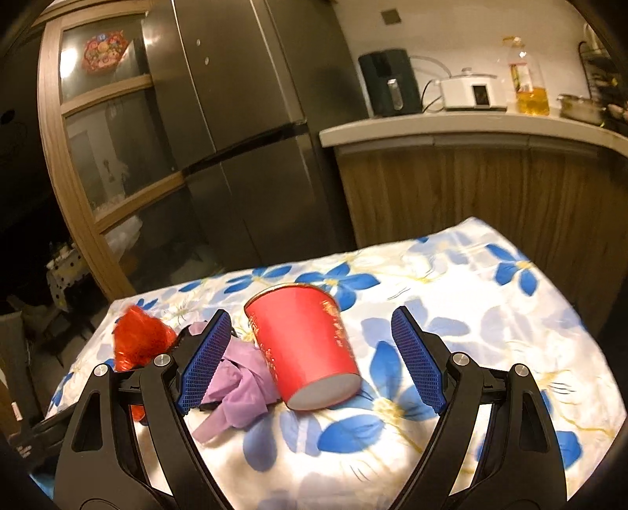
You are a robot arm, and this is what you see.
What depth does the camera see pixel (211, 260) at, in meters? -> ~1.296 meters.
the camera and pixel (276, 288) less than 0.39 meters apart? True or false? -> True.
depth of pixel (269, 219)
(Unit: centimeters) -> ~84.2 centimeters.
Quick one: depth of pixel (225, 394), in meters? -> ~0.133 meters.
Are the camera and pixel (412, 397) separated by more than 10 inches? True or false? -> False.
